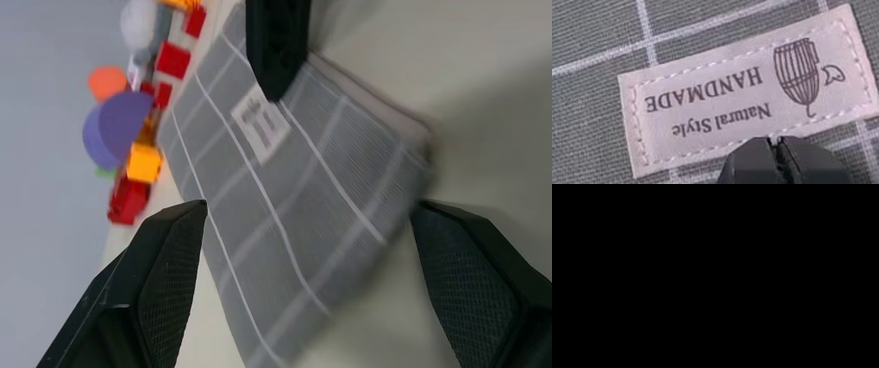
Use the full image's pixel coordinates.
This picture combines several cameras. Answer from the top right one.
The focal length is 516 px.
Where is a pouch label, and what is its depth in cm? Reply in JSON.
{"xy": [750, 89], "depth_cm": 10.8}
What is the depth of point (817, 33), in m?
0.11
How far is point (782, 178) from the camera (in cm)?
7.8
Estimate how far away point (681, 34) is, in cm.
11.7
